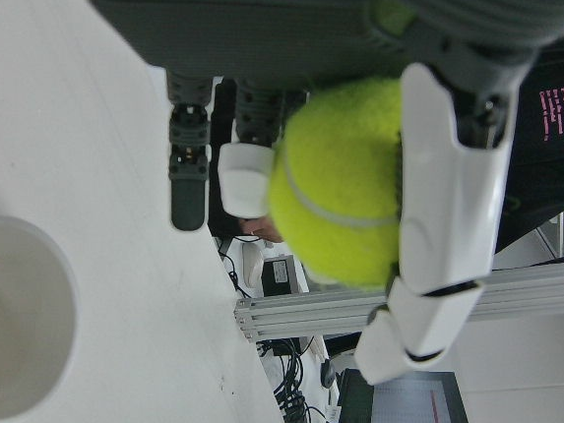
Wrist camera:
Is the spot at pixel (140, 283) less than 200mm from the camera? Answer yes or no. No.
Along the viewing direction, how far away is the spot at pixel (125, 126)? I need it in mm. 487
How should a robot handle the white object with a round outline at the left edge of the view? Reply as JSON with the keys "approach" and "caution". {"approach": "Move the camera to see the whole object first, then grip it gently by its side or rim.", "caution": "It is only partly in view, so avoid knocking it and check whether it holds anything before tilting it."}
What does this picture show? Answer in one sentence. A robotic hand with black and white fingers holds a yellow-green tennis ball over a white surface, with cables and a metal rail in the background.
